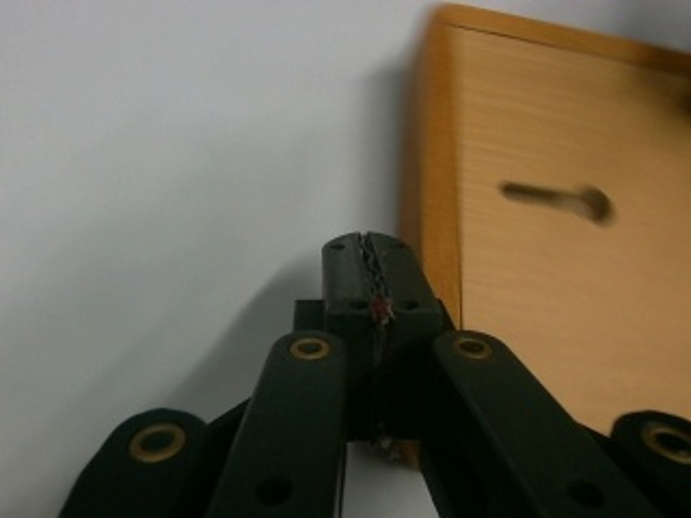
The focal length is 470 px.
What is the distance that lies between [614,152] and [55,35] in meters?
0.168

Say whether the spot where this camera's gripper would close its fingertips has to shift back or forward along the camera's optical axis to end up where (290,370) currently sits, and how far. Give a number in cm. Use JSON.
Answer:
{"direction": "back", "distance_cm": 5.1}

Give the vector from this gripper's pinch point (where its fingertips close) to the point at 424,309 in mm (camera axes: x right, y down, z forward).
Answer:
(8, 5, -42)

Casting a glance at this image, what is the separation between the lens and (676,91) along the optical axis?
0.413ft

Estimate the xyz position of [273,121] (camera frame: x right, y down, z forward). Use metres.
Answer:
(-0.021, -0.040, 0.136)

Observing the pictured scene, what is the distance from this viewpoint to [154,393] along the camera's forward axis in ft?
0.328

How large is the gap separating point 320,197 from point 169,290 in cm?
4.6

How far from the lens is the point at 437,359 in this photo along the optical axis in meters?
0.065

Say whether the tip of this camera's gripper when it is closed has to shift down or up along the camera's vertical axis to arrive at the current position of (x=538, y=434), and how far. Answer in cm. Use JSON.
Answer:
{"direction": "down", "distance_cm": 1.7}

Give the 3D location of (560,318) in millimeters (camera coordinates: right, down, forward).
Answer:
(43, 12, 96)

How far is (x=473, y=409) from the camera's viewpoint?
56mm

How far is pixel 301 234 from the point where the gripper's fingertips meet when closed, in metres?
0.021

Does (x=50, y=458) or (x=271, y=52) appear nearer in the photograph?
(x=50, y=458)

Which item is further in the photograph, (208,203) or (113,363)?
(208,203)

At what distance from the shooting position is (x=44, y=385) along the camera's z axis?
3.80 inches

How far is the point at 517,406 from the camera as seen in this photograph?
0.182 feet

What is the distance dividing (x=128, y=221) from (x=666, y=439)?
4.47 inches

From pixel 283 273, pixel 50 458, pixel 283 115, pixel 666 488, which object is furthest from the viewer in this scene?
pixel 283 115

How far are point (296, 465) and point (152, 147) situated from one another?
105 millimetres

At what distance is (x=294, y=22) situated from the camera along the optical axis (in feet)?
0.506

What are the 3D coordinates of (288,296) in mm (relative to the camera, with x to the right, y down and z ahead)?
(-14, 9, 115)

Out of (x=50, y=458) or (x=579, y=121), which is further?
(x=579, y=121)

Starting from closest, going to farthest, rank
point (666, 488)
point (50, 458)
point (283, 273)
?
point (666, 488)
point (50, 458)
point (283, 273)

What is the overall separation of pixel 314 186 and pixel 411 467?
0.243 feet

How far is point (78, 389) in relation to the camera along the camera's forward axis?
0.097m

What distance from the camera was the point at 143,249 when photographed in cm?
11.3
